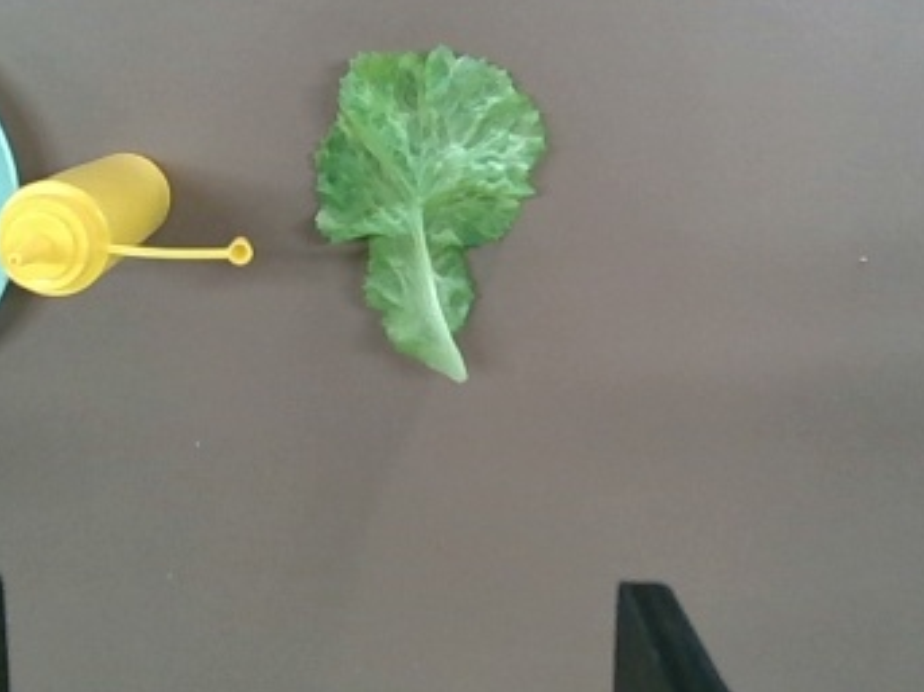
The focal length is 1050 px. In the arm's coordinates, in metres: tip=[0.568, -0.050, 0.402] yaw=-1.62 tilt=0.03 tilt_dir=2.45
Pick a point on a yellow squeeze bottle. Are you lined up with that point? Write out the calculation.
Yellow squeeze bottle: pixel (68, 224)
Going straight down, the gripper lands at: (376, 237)
Error right in the image: about -0.119 m
Error up in the image: about 0.026 m
Image right, in the arm's axes = (cos(yaw), sin(yaw)) = (cos(-1.62), sin(-1.62)) = (-0.049, -0.999)
Image up, in the arm's axes = (-sin(yaw), cos(yaw)) = (0.999, -0.049)
Move = error right * image right + error up * image up = -0.119 * (-0.049, -0.999) + 0.026 * (0.999, -0.049) = (0.032, 0.118) m
Target = tip + move = (0.568, -0.050) + (0.032, 0.118) = (0.600, 0.068) m
Distance to move = sqrt(0.032^2 + 0.118^2) = 0.122 m
Lined up (within 0.02 m)? 0.122 >= 0.02, so no
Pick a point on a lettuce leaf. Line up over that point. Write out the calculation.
Lettuce leaf: pixel (426, 157)
Going straight down, the gripper lands at: (376, 237)
Error right in the image: about 0.026 m
Error up in the image: about 0.041 m
Image right, in the arm's axes = (cos(yaw), sin(yaw)) = (cos(-1.62), sin(-1.62)) = (-0.049, -0.999)
Image up, in the arm's axes = (-sin(yaw), cos(yaw)) = (0.999, -0.049)
Move = error right * image right + error up * image up = 0.026 * (-0.049, -0.999) + 0.041 * (0.999, -0.049) = (0.040, -0.028) m
Target = tip + move = (0.568, -0.050) + (0.040, -0.028) = (0.608, -0.078) m
Distance to move = sqrt(0.040^2 + (-0.028)^2) = 0.049 m
Lined up to begin with (within 0.02 m)? 0.049 >= 0.02, so no
